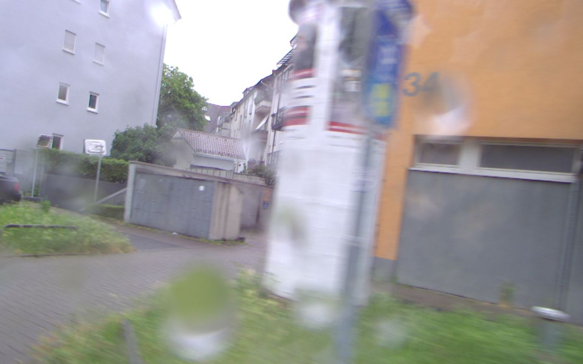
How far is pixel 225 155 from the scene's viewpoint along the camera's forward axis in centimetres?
3881

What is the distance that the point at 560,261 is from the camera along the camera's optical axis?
8.38 m

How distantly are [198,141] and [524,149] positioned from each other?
3385 centimetres

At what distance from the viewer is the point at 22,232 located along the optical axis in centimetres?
746

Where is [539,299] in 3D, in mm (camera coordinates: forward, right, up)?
(8472, 4460, -2069)

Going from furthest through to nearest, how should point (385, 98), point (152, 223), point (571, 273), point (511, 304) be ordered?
point (152, 223) > point (511, 304) > point (571, 273) > point (385, 98)

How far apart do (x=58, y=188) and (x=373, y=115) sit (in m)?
17.6

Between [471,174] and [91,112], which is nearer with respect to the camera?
[471,174]

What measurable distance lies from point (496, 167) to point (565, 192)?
4.24 feet

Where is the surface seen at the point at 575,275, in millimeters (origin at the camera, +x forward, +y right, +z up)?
(8054, 4822, -1556)

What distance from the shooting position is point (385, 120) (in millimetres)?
3490

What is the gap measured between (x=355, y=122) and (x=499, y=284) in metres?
5.24

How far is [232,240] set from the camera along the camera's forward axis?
12730 mm

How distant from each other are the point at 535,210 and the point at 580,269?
120cm

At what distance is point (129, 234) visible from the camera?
11091mm

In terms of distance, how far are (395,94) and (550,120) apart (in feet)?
21.2

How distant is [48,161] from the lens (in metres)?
17.3

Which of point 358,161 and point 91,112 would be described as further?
point 91,112

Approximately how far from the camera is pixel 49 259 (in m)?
6.97

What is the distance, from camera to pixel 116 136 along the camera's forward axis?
24.4 metres

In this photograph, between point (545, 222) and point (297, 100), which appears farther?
point (545, 222)

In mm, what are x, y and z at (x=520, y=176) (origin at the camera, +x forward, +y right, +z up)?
(8799, 4237, 73)

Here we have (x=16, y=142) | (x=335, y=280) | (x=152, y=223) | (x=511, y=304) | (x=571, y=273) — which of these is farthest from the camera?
(x=16, y=142)
